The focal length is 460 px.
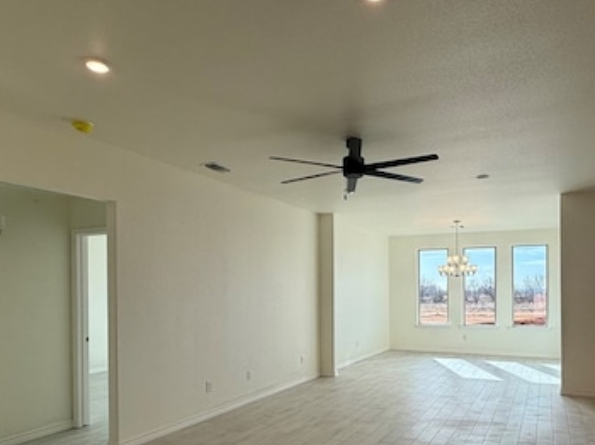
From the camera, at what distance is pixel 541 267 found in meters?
8.95

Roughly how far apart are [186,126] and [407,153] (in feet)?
6.42

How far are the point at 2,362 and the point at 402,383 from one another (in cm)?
495

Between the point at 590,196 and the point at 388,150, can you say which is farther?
the point at 590,196

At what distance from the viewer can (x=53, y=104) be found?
3.63m

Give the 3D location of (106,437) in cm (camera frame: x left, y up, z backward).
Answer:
(188, -219, -468)

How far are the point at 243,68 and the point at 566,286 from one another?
16.8 ft

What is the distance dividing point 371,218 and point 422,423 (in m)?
4.32

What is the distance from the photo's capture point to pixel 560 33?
232 cm

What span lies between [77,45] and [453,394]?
5.47m

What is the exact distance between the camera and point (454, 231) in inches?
385

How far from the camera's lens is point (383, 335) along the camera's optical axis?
10.2m

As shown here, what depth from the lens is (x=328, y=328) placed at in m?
7.67

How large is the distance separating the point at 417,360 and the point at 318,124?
6.47m

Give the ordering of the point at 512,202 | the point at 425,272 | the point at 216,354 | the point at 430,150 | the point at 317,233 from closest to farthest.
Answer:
1. the point at 430,150
2. the point at 216,354
3. the point at 512,202
4. the point at 317,233
5. the point at 425,272

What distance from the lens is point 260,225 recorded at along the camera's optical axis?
253 inches

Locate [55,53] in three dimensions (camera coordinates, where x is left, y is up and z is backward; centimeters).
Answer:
(127, 88, -291)

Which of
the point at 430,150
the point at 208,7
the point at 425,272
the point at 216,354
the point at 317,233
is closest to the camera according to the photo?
the point at 208,7

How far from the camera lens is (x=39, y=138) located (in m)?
4.01

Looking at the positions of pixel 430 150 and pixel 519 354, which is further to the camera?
pixel 519 354

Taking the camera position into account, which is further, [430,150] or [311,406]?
[311,406]

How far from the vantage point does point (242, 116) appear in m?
3.66

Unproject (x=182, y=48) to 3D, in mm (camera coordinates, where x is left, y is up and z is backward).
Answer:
(576, 900, -2761)
